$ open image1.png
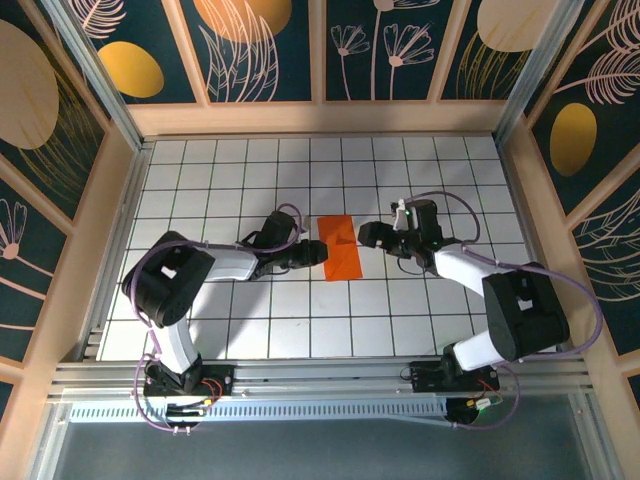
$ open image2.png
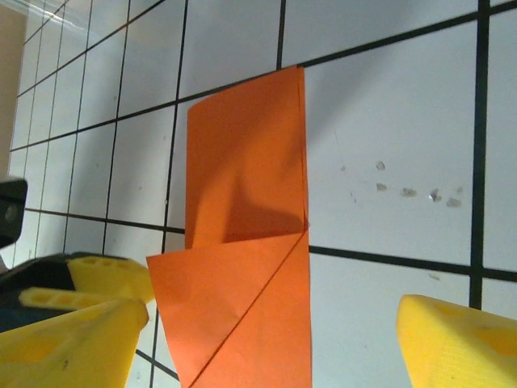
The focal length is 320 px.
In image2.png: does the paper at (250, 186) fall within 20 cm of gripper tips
yes

